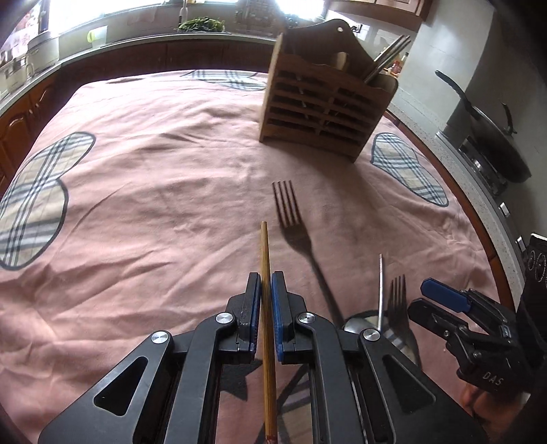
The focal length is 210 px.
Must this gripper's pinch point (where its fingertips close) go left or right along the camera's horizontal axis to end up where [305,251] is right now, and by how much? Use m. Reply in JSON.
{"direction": "right", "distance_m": 0.034}

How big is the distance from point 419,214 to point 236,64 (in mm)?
1251

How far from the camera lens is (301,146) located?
25.6cm

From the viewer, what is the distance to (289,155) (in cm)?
23.9

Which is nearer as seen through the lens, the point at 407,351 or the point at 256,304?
the point at 256,304

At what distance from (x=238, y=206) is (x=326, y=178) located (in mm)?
111

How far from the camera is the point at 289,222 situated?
181 mm

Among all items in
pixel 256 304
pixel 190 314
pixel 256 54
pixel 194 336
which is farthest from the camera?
pixel 256 54

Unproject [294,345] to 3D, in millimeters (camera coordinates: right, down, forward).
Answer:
(11, 43, 66)

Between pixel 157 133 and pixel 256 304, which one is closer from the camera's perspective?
pixel 256 304

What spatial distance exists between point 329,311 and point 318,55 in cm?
28.3

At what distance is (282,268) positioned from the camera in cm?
15.5

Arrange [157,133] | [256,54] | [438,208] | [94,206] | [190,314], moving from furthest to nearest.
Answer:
1. [256,54]
2. [438,208]
3. [157,133]
4. [94,206]
5. [190,314]

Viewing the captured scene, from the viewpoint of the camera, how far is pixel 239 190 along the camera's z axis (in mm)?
191

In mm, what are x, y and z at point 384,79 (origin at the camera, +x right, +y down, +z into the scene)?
(155, -186, 190)

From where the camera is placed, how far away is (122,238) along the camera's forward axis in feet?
0.44

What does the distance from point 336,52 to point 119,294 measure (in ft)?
1.11

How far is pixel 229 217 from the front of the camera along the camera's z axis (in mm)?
172

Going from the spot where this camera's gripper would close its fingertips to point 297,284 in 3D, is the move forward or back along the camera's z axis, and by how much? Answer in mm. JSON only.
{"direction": "forward", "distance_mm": 19}

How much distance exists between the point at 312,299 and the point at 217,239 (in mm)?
84

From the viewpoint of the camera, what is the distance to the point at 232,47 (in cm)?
87.7

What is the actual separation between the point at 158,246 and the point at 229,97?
0.29 meters

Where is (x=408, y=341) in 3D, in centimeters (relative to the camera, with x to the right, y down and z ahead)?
(13.2, 10.6, 13.5)

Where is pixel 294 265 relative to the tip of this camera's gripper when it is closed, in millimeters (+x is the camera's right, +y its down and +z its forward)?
(24, -3, 28)

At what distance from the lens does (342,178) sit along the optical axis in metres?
0.24

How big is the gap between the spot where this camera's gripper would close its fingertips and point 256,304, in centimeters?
4.2

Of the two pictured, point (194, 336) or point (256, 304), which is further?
point (256, 304)
